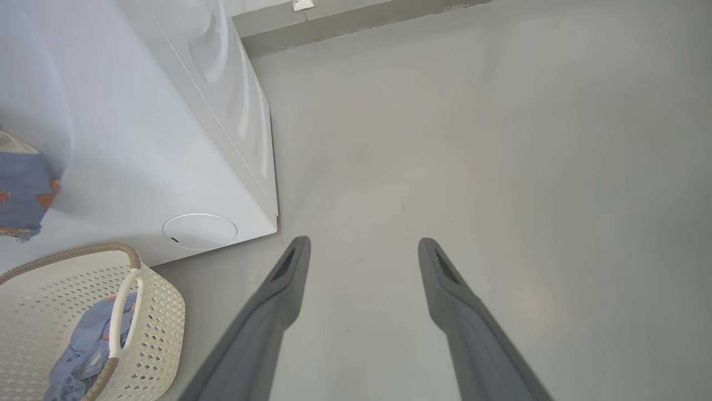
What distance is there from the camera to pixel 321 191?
51.0 centimetres

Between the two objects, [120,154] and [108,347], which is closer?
[120,154]

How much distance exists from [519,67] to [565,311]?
524 mm

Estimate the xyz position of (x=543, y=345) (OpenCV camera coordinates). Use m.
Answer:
(0.225, 0.176, 0.319)

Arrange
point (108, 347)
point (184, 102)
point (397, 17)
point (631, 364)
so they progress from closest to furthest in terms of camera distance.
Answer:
point (184, 102)
point (631, 364)
point (108, 347)
point (397, 17)

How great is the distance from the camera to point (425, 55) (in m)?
0.694

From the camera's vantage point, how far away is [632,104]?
19.48 inches

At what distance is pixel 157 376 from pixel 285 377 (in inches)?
6.25

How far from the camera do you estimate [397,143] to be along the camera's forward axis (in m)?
0.541

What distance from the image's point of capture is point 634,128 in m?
0.464

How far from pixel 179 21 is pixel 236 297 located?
36.9 cm

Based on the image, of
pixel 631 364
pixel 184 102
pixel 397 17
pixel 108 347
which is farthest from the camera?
pixel 397 17

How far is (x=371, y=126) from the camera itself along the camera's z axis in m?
0.583

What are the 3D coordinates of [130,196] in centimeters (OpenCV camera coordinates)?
(-27.0, -0.1, 32.5)

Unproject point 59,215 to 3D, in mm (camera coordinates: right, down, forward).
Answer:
(-363, 21, 322)

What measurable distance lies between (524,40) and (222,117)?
72.4cm

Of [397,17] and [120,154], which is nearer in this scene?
[120,154]

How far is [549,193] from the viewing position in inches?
16.69

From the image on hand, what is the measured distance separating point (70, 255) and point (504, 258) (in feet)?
1.991

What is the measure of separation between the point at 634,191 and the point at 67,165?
73.7cm

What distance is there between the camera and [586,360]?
0.304 metres

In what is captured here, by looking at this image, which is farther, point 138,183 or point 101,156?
point 138,183

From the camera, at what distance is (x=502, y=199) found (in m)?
0.433
